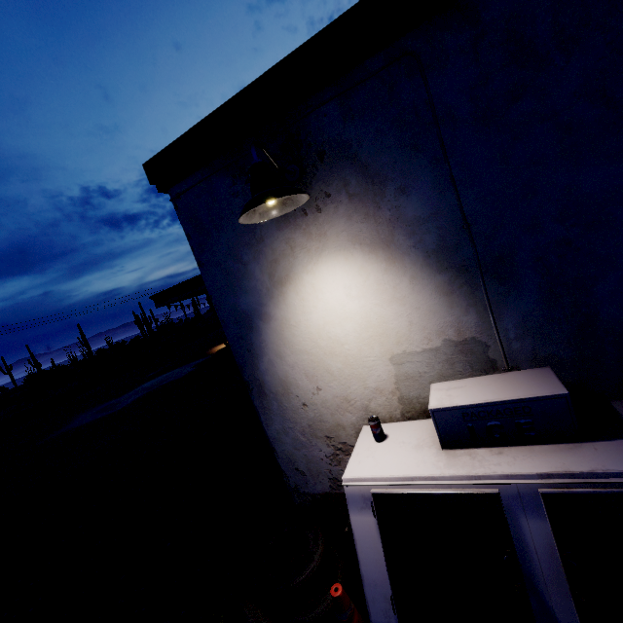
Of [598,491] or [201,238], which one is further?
[201,238]

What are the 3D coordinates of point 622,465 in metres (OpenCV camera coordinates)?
(1.48, 0.73, 1.48)

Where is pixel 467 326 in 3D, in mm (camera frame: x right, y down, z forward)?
(1073, 104, 2139)

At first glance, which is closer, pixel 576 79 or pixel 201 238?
pixel 576 79

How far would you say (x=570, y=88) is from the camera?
1647 millimetres

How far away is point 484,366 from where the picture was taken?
2164mm

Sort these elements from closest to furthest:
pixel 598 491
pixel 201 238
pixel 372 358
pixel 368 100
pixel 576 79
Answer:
1. pixel 598 491
2. pixel 576 79
3. pixel 368 100
4. pixel 372 358
5. pixel 201 238

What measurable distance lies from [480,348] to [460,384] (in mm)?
289

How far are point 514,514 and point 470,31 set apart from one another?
2.64 metres

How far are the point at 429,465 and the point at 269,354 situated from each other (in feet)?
5.11

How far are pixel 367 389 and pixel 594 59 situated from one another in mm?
2370

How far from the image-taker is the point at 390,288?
2.28 m

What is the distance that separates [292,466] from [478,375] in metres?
1.96

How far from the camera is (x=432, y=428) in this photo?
2.26 metres

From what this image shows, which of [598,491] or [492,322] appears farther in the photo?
[492,322]

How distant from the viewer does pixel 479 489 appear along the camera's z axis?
67.3 inches

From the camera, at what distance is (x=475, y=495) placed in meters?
1.70

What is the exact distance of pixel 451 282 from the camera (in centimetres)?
211

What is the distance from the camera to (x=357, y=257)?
2311mm

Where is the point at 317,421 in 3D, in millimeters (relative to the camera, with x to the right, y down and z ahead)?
(57, 995, 2830)

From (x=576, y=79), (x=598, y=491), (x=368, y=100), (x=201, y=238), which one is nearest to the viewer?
(x=598, y=491)

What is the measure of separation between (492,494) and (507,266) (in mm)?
1327

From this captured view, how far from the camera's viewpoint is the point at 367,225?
2227 millimetres
